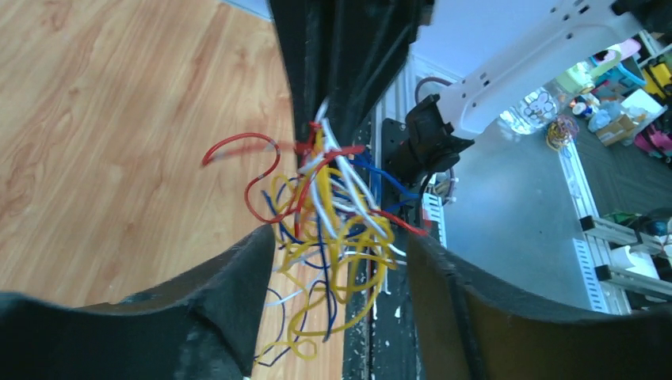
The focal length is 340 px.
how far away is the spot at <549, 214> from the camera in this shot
Approx. 0.704 metres
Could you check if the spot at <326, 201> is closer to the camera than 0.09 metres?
No
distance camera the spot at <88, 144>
Approx. 0.382 metres
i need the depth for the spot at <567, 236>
Approx. 0.698 metres
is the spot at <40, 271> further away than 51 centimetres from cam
No
